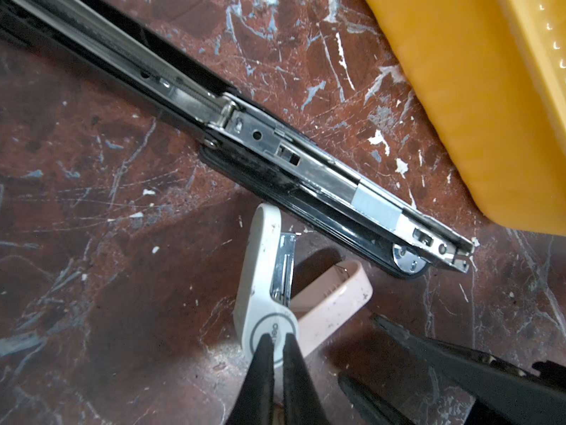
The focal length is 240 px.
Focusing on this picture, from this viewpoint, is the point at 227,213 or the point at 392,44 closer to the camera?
the point at 227,213

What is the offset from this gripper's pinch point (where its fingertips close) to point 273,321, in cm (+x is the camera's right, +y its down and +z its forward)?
(-0.1, -0.7, 0.9)

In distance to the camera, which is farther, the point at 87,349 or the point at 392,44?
the point at 392,44

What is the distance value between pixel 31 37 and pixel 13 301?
0.323 ft

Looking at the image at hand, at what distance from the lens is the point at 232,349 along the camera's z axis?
0.411 ft

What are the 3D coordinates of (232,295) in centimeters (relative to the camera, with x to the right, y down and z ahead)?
(-2.7, 4.1, 12.5)

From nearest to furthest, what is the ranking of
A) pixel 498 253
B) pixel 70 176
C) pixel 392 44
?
pixel 70 176
pixel 392 44
pixel 498 253

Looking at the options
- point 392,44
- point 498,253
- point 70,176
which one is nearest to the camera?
point 70,176

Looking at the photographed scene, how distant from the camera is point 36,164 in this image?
0.100m

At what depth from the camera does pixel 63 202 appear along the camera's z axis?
103mm

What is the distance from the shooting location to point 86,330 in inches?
4.16

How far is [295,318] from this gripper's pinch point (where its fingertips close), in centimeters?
1.6

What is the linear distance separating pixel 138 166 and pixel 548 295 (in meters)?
0.314

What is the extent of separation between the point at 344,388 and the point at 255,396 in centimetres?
8.1

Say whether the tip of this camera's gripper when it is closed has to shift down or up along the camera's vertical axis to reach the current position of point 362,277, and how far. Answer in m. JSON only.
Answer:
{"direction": "up", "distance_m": 0.020}

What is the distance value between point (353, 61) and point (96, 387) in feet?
0.684

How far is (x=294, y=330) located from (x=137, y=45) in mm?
125

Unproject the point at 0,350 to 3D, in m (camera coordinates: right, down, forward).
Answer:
(-0.118, 0.054, 0.097)

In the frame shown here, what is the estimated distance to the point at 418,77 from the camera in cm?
14.3

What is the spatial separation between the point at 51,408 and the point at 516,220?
0.864 ft

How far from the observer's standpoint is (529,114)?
108 mm

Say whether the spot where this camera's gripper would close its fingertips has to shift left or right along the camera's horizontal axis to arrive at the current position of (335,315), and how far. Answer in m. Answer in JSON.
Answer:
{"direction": "right", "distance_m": 0.028}

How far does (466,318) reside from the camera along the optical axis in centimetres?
17.5

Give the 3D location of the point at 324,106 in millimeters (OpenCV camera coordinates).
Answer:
(24, -58, 139)

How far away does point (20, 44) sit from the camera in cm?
9.6

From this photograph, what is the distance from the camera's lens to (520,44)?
9.4 centimetres

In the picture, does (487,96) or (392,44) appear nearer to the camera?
(487,96)
